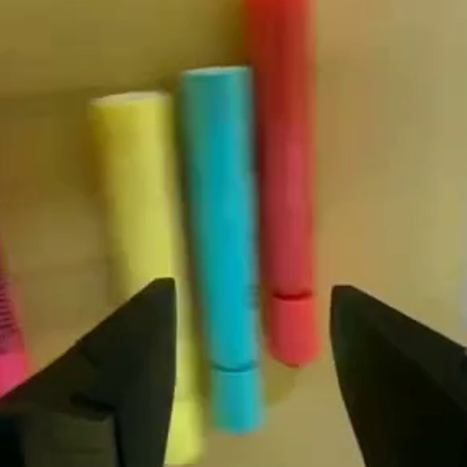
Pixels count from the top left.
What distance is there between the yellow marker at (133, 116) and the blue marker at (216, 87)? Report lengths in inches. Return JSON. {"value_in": 0.9}
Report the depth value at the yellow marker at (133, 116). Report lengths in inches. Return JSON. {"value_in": 5.2}
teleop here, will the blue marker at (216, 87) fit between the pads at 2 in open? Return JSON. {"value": true}
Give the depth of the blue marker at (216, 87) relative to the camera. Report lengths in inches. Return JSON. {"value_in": 5.4}
